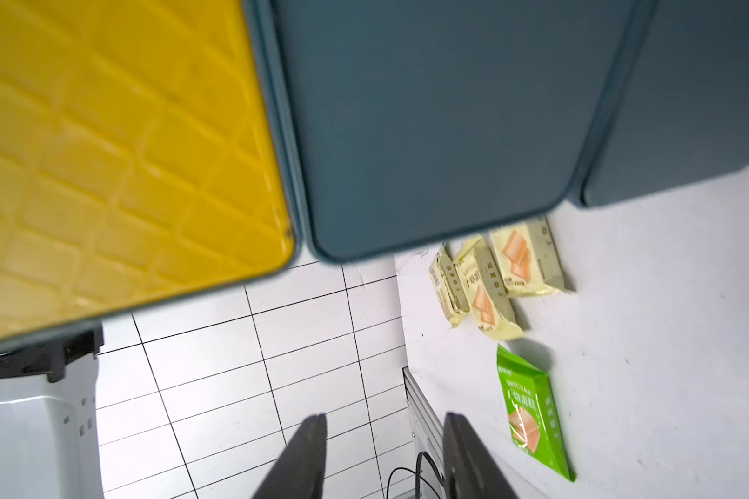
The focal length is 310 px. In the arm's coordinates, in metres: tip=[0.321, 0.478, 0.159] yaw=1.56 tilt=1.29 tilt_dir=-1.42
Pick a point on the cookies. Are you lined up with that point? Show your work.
Cookies: pixel (527, 259)
Going straight down, the gripper lands at: (720, 330)
Gap right in the image ~ -0.087 m
Gap up in the image ~ -0.024 m (as if seen from straight overhead; perspective puts the point's pixel above the landing spot)
Image right, in the arm's axes = (cos(yaw), sin(yaw)) = (cos(1.56), sin(1.56)) = (0.011, 1.000)
Image up, in the arm's axes = (-sin(yaw), cos(yaw)) = (-1.000, 0.011)
Move = gap right * image right + gap up * image up = -0.087 * (0.011, 1.000) + (-0.024) * (-1.000, 0.011) = (0.023, -0.087) m
New position = tip + move = (0.321, 0.478) + (0.023, -0.087) = (0.344, 0.391) m
Length of the move = sqrt(0.023**2 + (-0.087)**2) = 0.090 m
Lined up (within 0.02 m)? 0.090 >= 0.02, so no
